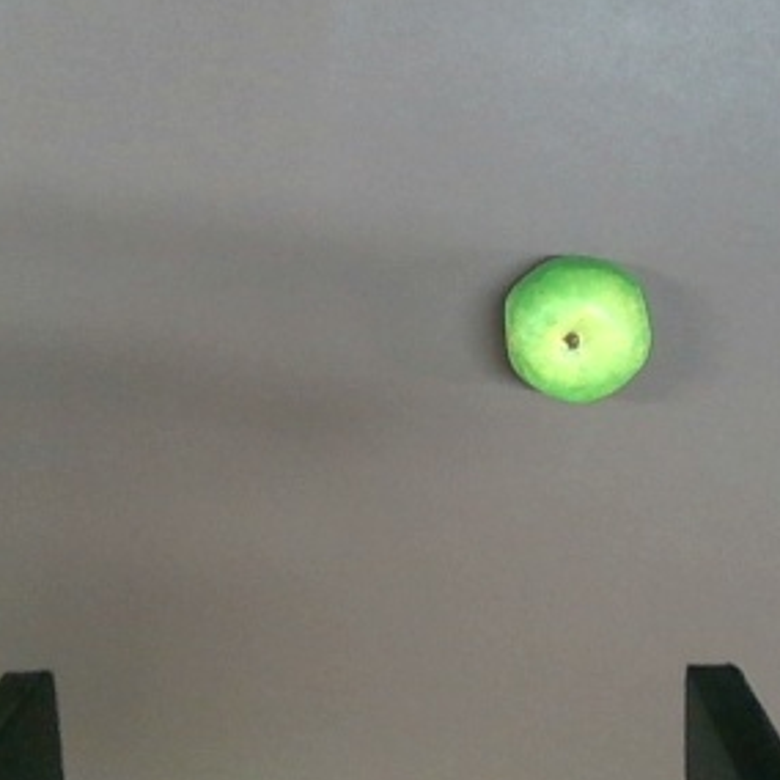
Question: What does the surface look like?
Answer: Plain, smooth and grey

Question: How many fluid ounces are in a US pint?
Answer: There are 16 US fluid ounces in a US pint.

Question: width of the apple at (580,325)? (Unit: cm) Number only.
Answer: 7.7

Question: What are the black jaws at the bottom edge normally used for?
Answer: Gripping and picking up objects

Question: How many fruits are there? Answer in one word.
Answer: One

